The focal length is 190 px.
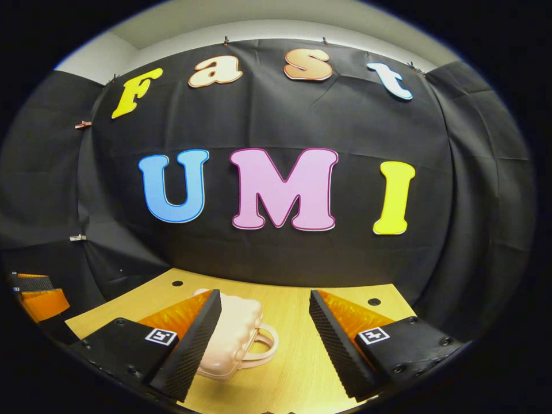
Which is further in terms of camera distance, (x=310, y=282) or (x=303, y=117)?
(x=310, y=282)

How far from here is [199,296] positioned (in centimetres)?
12.0

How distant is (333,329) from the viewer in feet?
0.264

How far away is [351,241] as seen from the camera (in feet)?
2.048

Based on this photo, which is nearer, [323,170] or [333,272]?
[323,170]

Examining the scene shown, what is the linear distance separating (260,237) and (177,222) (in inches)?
13.02

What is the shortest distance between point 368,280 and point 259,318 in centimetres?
51.7

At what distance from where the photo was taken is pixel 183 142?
58.6 cm

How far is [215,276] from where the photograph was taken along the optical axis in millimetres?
768

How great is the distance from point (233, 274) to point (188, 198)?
413 millimetres

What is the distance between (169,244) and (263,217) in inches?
17.41

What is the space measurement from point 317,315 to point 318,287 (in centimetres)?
67.4

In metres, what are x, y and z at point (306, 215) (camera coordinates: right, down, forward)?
(0.104, 0.034, 0.611)

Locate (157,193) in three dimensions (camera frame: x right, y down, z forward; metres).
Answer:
(-0.465, -0.065, 0.613)

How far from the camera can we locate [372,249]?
2.045 ft

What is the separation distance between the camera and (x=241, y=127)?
57.3 cm

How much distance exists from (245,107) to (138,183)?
55.2 centimetres

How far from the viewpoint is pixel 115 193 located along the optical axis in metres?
0.618

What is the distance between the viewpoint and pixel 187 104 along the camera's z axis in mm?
562

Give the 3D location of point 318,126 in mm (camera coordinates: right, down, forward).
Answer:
(149, -311, 565)

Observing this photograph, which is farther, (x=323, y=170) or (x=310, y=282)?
(x=310, y=282)
